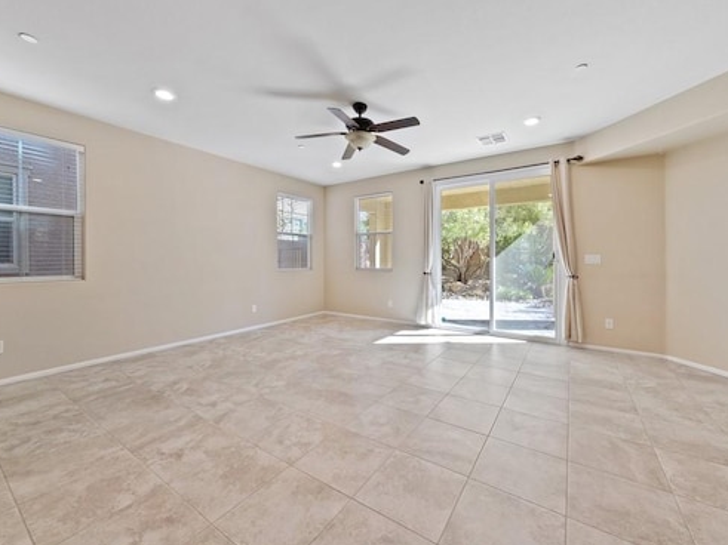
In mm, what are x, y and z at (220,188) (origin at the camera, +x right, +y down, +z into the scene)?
(-2163, -1297, 4797)

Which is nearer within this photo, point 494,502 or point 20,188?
point 494,502

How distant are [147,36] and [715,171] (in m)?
5.25

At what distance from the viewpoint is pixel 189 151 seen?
14.4 ft

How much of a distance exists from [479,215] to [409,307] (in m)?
2.01

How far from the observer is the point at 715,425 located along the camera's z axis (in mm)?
2097

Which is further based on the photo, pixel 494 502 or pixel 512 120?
pixel 512 120

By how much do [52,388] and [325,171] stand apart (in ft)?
14.2

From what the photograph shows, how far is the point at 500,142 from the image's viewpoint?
161 inches

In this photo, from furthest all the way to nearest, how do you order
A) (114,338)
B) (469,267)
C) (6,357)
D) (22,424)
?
(469,267), (114,338), (6,357), (22,424)

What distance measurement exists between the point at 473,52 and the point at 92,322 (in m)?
4.68

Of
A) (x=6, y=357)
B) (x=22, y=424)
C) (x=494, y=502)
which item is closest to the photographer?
(x=494, y=502)

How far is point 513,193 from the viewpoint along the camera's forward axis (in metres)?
4.57

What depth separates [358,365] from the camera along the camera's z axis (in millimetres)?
3525

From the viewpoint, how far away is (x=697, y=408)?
2355mm

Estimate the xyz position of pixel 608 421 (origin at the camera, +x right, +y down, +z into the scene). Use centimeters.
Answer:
(183, 110, 221)

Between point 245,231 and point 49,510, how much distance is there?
13.2 feet

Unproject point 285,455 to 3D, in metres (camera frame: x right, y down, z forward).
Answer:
(-0.47, 1.13, 1.97)

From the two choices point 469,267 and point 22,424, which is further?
point 469,267

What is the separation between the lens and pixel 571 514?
1441 mm

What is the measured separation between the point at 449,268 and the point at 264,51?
13.3 ft

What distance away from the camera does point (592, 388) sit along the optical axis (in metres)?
2.78

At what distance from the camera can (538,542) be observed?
1310 millimetres
